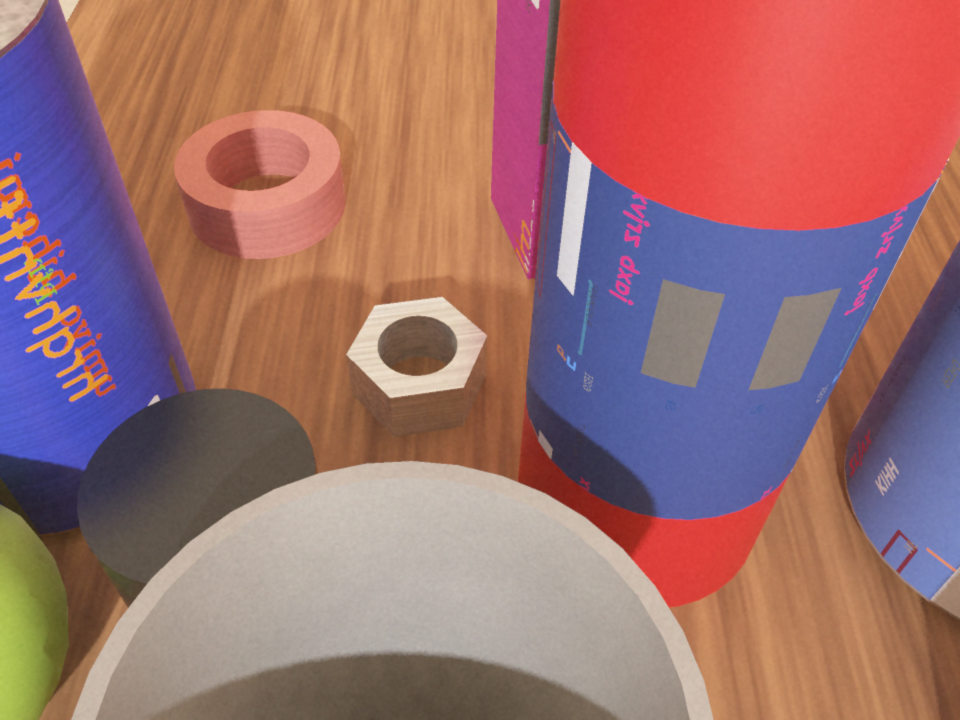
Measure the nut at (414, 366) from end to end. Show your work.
Physical size ~ 3.5 cm
Opposite edges: (350, 375), (485, 358)
Size in the image = sqrt((485 - 350)**2 + (375 - 358)**2) = 136 px
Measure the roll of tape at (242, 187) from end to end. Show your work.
Physical size ~ 4.8 cm
Opposite edges: (182, 197), (341, 171)
Size in the image = sqrt((341 - 182)**2 + (197 - 171)**2) = 161 px
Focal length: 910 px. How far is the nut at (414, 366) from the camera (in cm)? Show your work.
Depth = focal length * physical size / size in the image = 910 * 3.5 / 136 = 23.4 cm
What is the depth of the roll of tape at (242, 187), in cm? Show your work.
Depth = focal length * physical size / size in the image = 910 * 4.8 / 161 = 27.1 cm
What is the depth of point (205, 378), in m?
0.250
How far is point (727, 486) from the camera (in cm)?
17.0
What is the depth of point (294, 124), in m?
0.294
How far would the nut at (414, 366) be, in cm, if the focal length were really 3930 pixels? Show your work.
Depth = focal length * physical size / size in the image = 3930 * 3.5 / 136 = 101.1 cm
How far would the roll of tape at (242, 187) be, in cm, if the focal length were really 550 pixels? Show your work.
Depth = focal length * physical size / size in the image = 550 * 4.8 / 161 = 16.4 cm
